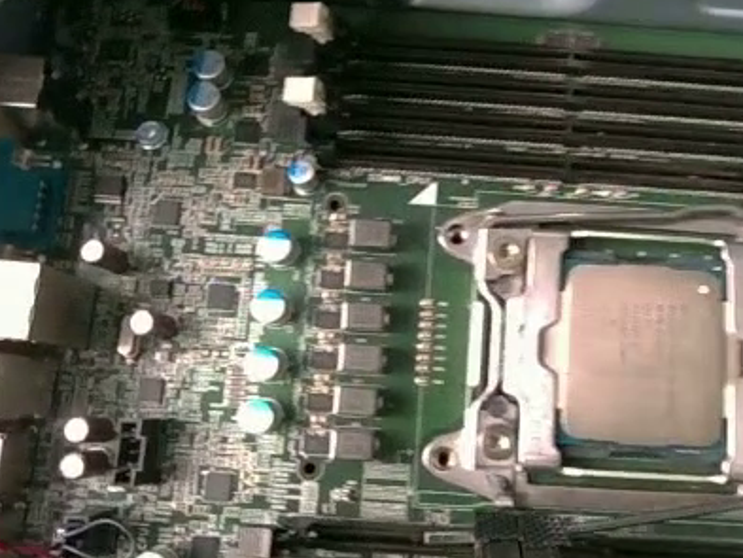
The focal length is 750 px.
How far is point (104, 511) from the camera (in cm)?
17.5
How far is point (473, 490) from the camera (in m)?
0.180
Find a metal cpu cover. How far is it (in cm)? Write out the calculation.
Position in the image: (664, 358)
Edge pixels: (629, 508), (642, 210)
Size in the image = √((642 - 629)² + (508 - 210)²) = 298 px
Real size ≈ 7.4 cm
Distance = focal length · real size / size in the image = 750 · 7.4 / 298 = 18.6 cm
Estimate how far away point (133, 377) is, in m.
0.184
